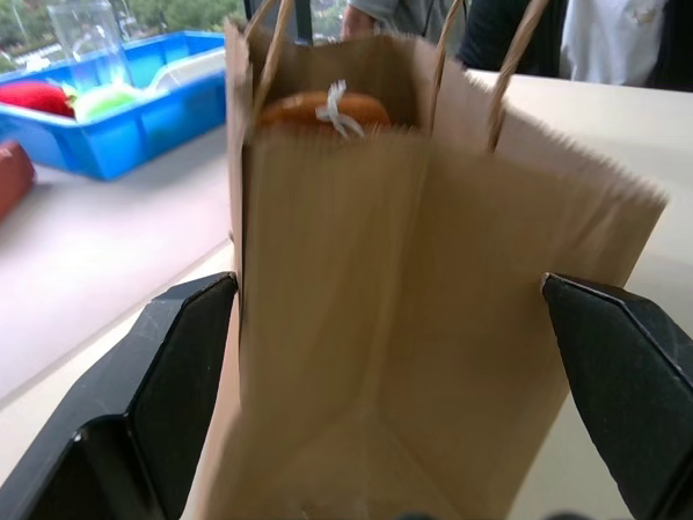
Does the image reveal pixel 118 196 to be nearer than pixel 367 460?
No

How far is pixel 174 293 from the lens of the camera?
8.3 centimetres

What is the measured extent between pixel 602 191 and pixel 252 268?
2.93 inches

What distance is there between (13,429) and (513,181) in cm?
23.7

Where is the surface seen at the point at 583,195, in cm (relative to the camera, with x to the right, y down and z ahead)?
(5.2, -1.4, 9.9)

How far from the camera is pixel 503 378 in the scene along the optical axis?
0.112 metres

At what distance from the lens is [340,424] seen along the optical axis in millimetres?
141

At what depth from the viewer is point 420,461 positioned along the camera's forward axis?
13.8 centimetres

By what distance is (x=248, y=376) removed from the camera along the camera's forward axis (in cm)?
11.0

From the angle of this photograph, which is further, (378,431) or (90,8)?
(90,8)

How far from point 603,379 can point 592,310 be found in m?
0.013

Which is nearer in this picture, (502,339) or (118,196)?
(502,339)

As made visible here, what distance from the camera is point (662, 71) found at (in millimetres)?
770

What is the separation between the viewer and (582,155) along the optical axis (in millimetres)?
107

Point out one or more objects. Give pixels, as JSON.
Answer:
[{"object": "table", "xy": [666, 143]}]

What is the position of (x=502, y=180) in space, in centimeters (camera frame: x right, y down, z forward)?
(3.7, -1.9, 10.7)

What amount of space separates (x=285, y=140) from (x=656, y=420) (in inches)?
3.01

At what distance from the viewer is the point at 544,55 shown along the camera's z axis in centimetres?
82.5
